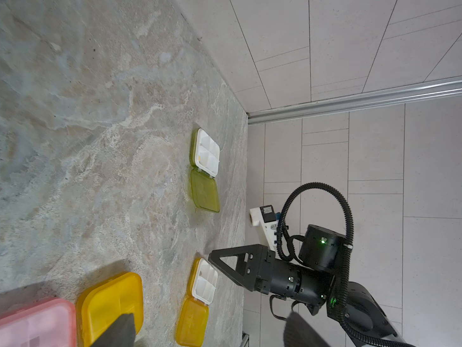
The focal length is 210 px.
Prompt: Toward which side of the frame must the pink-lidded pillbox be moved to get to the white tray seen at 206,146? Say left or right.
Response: Right

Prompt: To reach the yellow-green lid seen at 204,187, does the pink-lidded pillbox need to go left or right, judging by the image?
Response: Right

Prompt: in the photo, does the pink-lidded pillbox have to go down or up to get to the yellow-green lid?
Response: Up

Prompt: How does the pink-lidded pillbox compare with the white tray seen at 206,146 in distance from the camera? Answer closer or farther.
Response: Closer

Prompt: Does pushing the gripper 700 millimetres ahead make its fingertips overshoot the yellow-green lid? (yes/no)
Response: Yes

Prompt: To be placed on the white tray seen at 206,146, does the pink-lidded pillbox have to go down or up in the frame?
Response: Up

